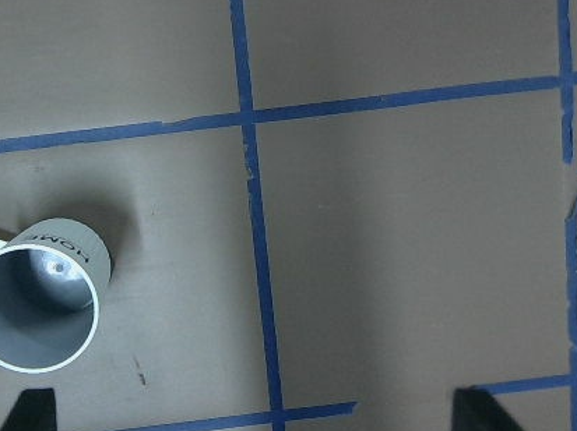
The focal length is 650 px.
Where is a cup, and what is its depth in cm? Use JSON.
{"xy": [30, 289], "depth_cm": 49.4}
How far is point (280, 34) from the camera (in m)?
0.472
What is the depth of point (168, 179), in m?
0.485
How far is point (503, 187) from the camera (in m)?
0.491
